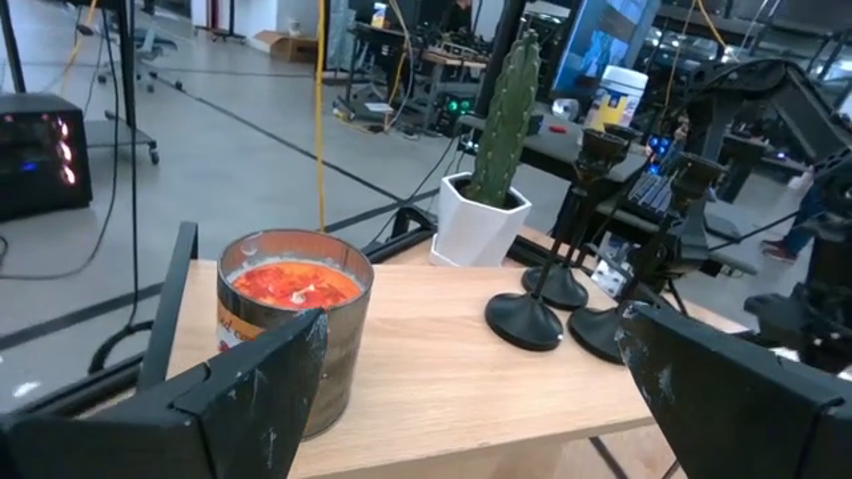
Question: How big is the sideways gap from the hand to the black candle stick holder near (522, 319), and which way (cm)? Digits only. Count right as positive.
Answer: +6.5

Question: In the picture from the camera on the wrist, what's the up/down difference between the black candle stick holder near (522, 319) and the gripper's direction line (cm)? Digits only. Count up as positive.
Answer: -12.3

